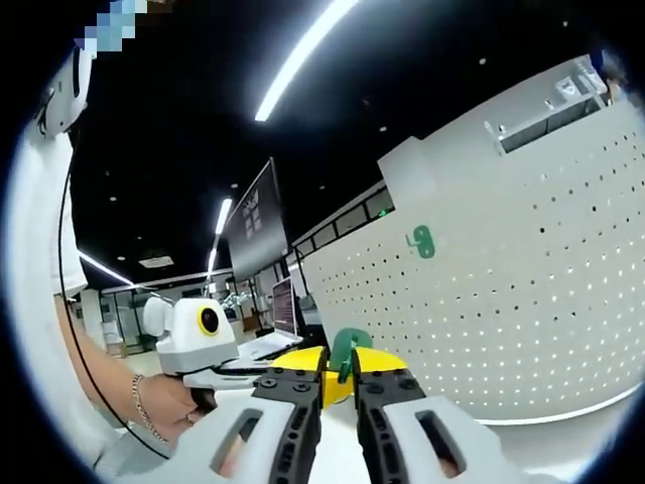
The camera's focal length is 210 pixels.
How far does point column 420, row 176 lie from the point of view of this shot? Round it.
254 cm

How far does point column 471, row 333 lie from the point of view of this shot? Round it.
22 cm

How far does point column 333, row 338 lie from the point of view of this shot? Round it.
47 cm

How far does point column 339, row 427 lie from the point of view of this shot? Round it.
32 cm

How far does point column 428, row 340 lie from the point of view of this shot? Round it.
27 cm

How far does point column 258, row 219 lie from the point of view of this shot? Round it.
78 cm

